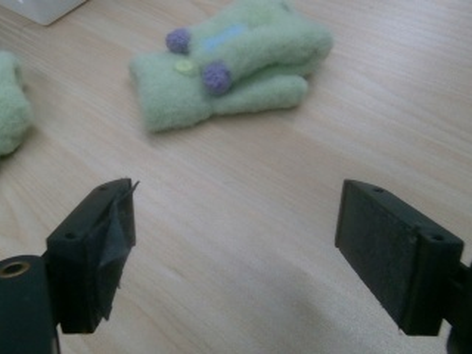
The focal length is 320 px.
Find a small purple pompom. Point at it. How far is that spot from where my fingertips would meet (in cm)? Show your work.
Where the fingertips would meet: at (231, 195), depth ≈ 11.2 cm
Small purple pompom: at (216, 73), depth ≈ 16.3 cm
Forward = object depth - fingertip depth = 16.3 - 11.2 = 5.1 cm
Right of the fingertips ≈ -0.4 cm
Down from the fingertips ≈ -5.9 cm
Distance = sqrt(forward^2 + right^2 + down^2) = sqrt(5.1^2 + (-0.4)^2 + (-5.9)^2) = 7.8 cm
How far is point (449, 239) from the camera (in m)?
0.06
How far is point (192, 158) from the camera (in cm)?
16.5
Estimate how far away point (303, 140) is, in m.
0.17
